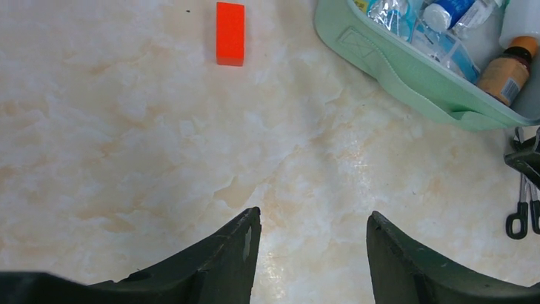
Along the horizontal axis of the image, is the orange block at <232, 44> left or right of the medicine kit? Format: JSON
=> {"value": "left"}
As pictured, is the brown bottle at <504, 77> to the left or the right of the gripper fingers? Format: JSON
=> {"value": "right"}
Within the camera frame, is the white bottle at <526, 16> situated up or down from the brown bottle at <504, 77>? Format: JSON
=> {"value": "up"}
